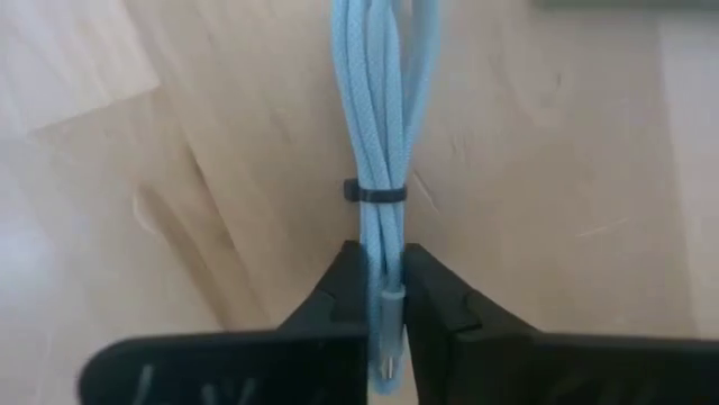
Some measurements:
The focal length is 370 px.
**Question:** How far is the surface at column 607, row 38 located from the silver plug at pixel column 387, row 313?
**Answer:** Around 0.101 m

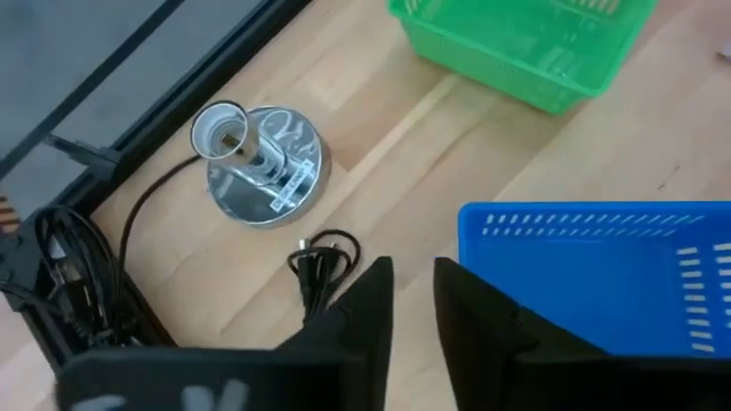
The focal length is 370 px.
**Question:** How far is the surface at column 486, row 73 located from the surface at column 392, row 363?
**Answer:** Around 0.215 m

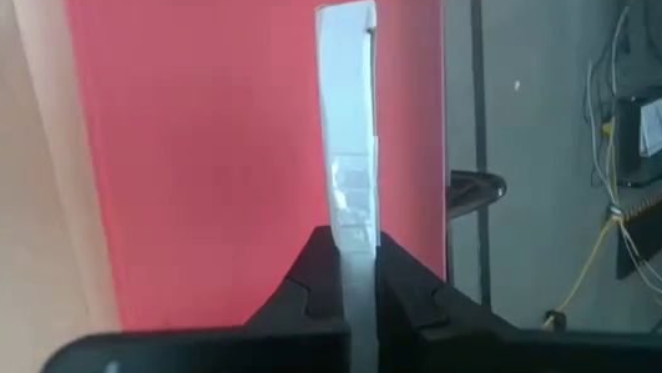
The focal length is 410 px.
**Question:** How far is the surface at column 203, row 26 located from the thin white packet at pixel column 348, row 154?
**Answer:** Around 0.170 m

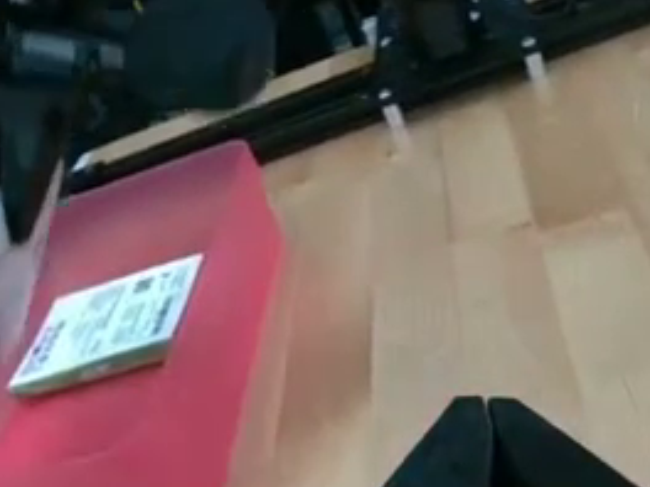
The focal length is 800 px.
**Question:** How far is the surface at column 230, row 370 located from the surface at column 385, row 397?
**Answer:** Around 0.082 m

